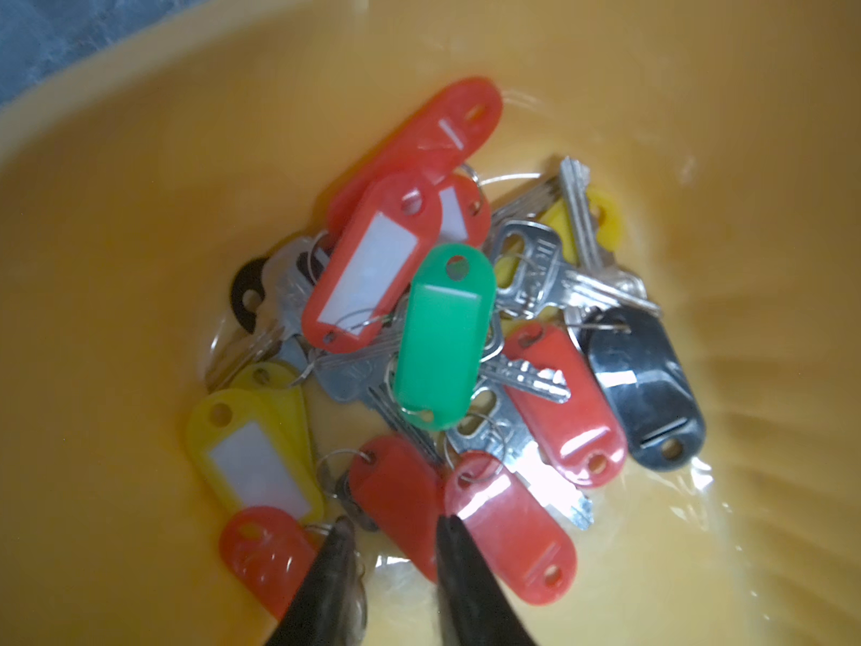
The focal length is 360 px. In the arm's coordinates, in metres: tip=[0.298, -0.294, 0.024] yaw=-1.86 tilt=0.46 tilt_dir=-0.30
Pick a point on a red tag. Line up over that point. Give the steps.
Red tag: at (394, 487)
Spot straight below the gripper: (395, 517)
Gap right in the image ~ 0.000 m
Gap up in the image ~ 0.007 m
Image right, in the arm's axes = (cos(yaw), sin(yaw)) = (cos(-1.86), sin(-1.86)) = (-0.285, -0.958)
Image up, in the arm's axes = (-sin(yaw), cos(yaw)) = (0.958, -0.285)
Move = gap right * image right + gap up * image up = 0.000 * (-0.285, -0.958) + 0.007 * (0.958, -0.285) = (0.007, -0.002) m
Goal = tip + move = (0.298, -0.294) + (0.007, -0.002) = (0.305, -0.296) m
Length of the move = sqrt(0.007**2 + (-0.002)**2) = 0.007 m
Lined up before the move (within 0.02 m)? 0.007 < 0.02, so yes
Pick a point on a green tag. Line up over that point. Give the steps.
Green tag: at (441, 335)
Spot straight below the gripper: (395, 517)
Gap right in the image ~ 0.013 m
Gap up in the image ~ 0.048 m
Image right, in the arm's axes = (cos(yaw), sin(yaw)) = (cos(-1.86), sin(-1.86)) = (-0.285, -0.958)
Image up, in the arm's axes = (-sin(yaw), cos(yaw)) = (0.958, -0.285)
Move = gap right * image right + gap up * image up = 0.013 * (-0.285, -0.958) + 0.048 * (0.958, -0.285) = (0.042, -0.026) m
Goal = tip + move = (0.298, -0.294) + (0.042, -0.026) = (0.340, -0.320) m
Length of the move = sqrt(0.042**2 + (-0.026)**2) = 0.049 m
Lined up before the move (within 0.02 m)? 0.049 >= 0.02, so no
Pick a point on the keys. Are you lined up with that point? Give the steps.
Keys: at (530, 268)
Spot straight below the gripper: (395, 517)
Gap right in the image ~ 0.038 m
Gap up in the image ~ 0.065 m
Image right, in the arm's axes = (cos(yaw), sin(yaw)) = (cos(-1.86), sin(-1.86)) = (-0.285, -0.958)
Image up, in the arm's axes = (-sin(yaw), cos(yaw)) = (0.958, -0.285)
Move = gap right * image right + gap up * image up = 0.038 * (-0.285, -0.958) + 0.065 * (0.958, -0.285) = (0.051, -0.055) m
Goal = tip + move = (0.298, -0.294) + (0.051, -0.055) = (0.349, -0.349) m
Length of the move = sqrt(0.051**2 + (-0.055)**2) = 0.075 m
Lined up (within 0.02 m)? 0.075 >= 0.02, so no
